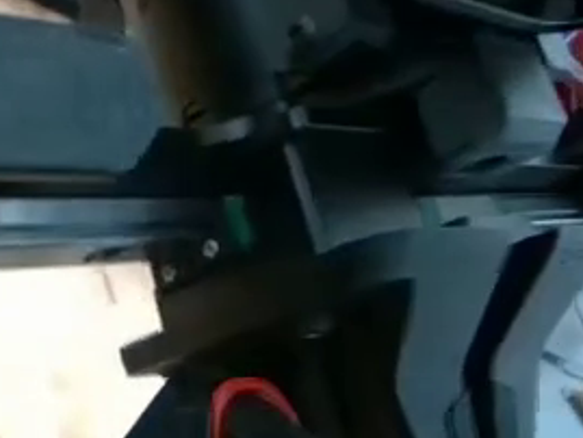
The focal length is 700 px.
How far back from the lens is the spot at pixel (x=408, y=400)?
a) 4.6cm
b) 9.9cm
c) 2.1cm
Answer: b
Work out which of the spot at pixel (x=100, y=161) and the spot at pixel (x=438, y=204) is closer to the camera.
a) the spot at pixel (x=100, y=161)
b) the spot at pixel (x=438, y=204)
Answer: a
What's the range from the camera to the spot at pixel (x=180, y=174)?
a) 4.5cm
b) 9.7cm
Answer: b
How far from the camera would you say the spot at pixel (x=126, y=252) is?
a) 18.6cm
b) 36.7cm
c) 9.4cm
Answer: c
Please report the distance between the lens and the spot at pixel (x=293, y=120).
a) 15.4cm
b) 9.6cm
c) 24.6cm
d) 39.2cm
Answer: b
Could you estimate how far the spot at pixel (x=464, y=434) is from the camera?
a) 18.6cm
b) 6.1cm
c) 10.7cm
d) 32.4cm
Answer: c
